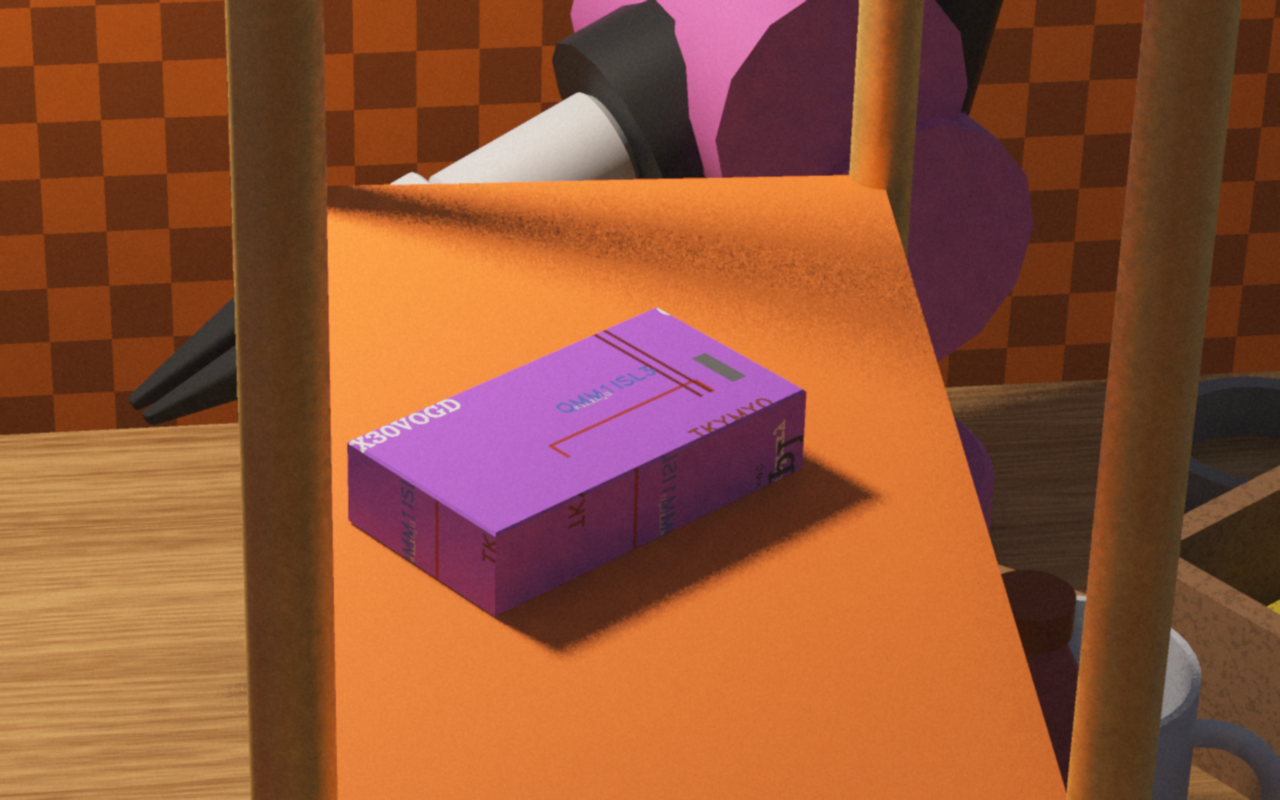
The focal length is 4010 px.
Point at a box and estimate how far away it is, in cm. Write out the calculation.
Position in the image: (574, 459)
Endpoints: (386, 544), (776, 374)
Apparent size = √((776 − 386)² + (544 − 374)²) = 425 px
Actual size ≈ 12.4 cm
Distance = focal length × actual size ÷ apparent size = 4010 × 12.4 ÷ 425 = 117.0 cm
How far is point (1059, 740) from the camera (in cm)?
131.1
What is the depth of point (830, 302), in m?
1.236
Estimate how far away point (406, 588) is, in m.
1.095
